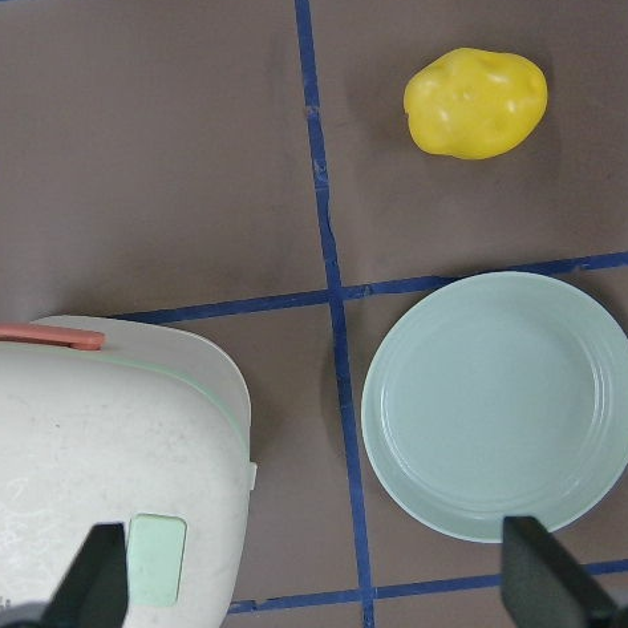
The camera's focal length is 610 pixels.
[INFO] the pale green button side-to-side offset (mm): 62 to the left
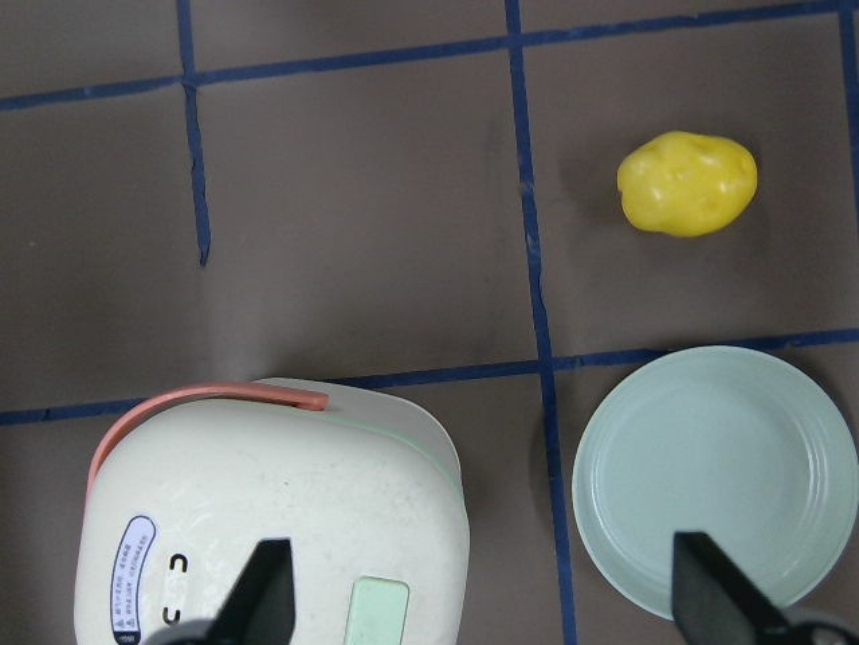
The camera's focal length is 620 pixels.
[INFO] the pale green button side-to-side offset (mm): 36 to the left
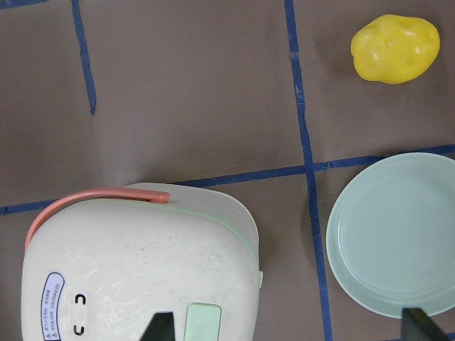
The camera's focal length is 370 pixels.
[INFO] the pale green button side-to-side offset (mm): 54 to the left
